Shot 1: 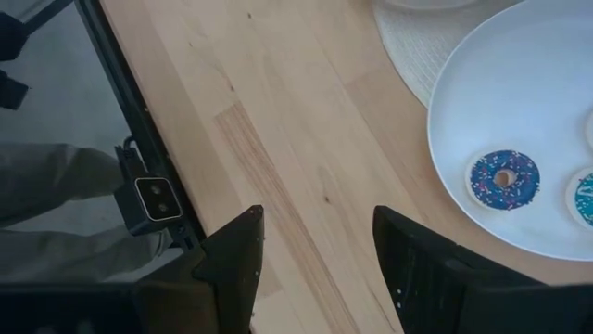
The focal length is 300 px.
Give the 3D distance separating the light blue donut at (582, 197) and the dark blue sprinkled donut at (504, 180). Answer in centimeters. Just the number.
5.0
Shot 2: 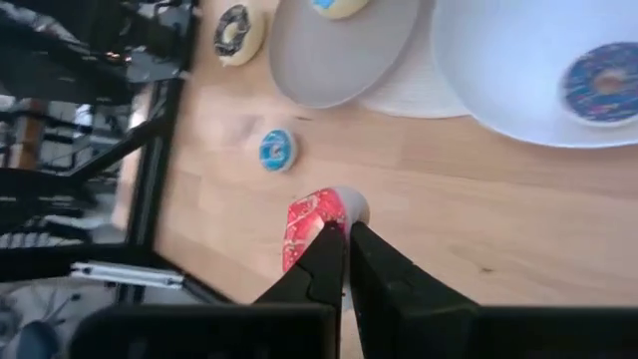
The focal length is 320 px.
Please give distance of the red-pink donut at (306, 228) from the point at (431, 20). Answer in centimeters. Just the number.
24.9
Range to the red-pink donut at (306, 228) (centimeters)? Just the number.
11.6
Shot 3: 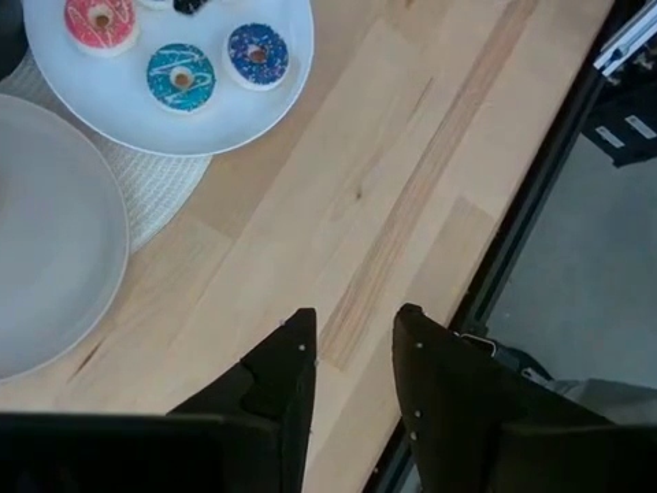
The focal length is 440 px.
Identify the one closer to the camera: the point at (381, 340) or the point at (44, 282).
point at (44, 282)
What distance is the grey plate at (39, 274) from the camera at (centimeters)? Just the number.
28.8
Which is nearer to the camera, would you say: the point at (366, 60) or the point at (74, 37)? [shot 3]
point at (74, 37)
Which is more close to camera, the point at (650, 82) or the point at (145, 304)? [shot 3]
point at (145, 304)
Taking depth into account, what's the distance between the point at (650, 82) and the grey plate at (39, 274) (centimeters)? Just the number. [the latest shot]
67.5
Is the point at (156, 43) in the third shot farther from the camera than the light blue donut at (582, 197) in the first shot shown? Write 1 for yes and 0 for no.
1
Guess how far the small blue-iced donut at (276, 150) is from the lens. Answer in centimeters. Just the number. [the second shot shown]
36.3
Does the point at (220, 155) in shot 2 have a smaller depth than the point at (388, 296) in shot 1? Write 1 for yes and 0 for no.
0
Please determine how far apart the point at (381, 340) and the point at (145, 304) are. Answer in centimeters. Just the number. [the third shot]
18.6
